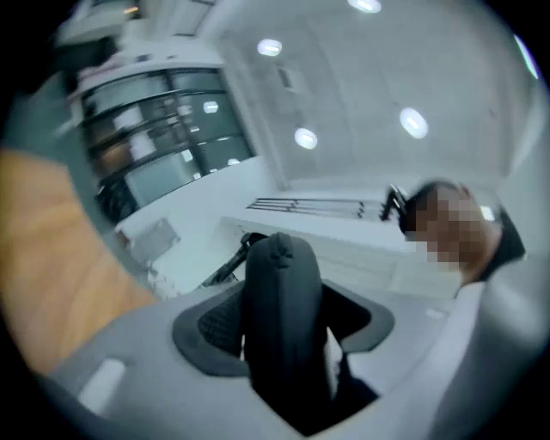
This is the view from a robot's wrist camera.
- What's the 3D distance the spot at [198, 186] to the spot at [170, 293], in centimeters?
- 244.6 centimeters
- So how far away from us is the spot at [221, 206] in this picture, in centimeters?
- 309.4 centimeters
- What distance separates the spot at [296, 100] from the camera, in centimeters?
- 299.6 centimeters
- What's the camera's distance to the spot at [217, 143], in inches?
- 123.9 inches
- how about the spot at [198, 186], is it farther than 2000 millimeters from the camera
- yep
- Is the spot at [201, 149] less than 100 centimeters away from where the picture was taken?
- nope
